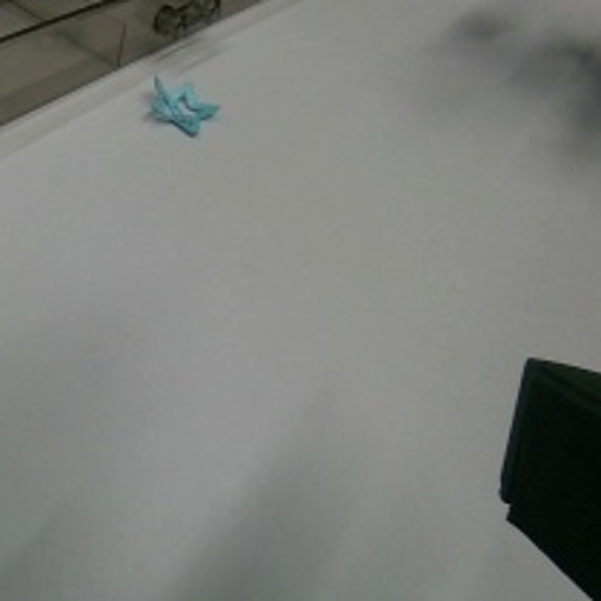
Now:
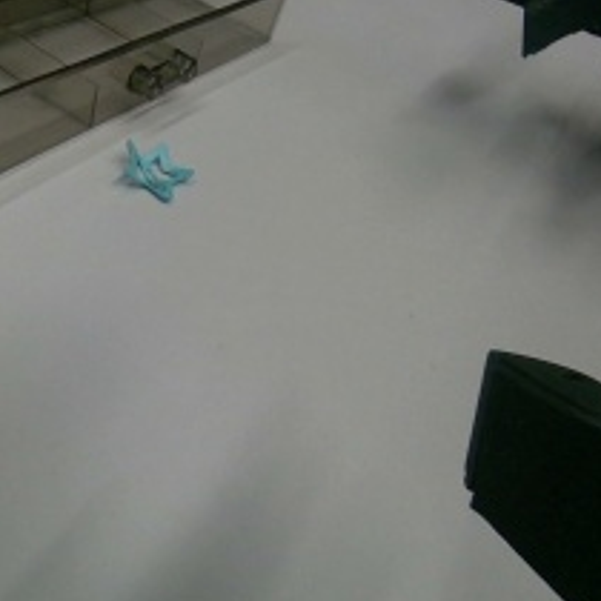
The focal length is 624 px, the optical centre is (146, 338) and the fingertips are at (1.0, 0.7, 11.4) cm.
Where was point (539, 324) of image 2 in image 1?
[569, 262]
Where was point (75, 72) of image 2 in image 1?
[103, 11]
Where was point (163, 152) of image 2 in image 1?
[190, 89]
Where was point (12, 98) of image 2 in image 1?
[45, 36]
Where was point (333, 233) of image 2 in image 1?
[355, 165]
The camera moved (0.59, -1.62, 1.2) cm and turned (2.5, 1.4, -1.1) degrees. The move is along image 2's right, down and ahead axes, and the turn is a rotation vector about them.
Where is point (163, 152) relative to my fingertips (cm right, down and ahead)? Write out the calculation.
Match in image 1: (190, 89)
Lens distortion: small
With the camera's turn undone = (190, 89) rotated by (-2.5, -1.4, 1.1) degrees = (179, 121)
Disparity in y = 121 - 152 = -31 px
Pixels from centre = 121 - 338 = -217 px
Depth = (focal length × move down - pixels from centre × move ahead) / disparity = (624 × (-1.62) - (-217) × 1.2) / (-31) = (-1010.88 - (-260.4)) / (-31) = -750.48 / (-31) = 24.2 cm
Right of the camera = (x - centre x) × depth / focal length = (163 - 146) × 24.2 / 624 = 0.7 cm
Down from the camera = (y - centre y) × depth / focal length = (152 - 338) × 24.2 / 624 = -7.2 cm
From the fingertips = (right, down, depth) - fingertips = (0.7, -7.2, 24.2) - (1.0, 0.7, 11.4) = (-0.3, -7.9, 12.8) cm
If I closed now, would that point be between the fingertips? no
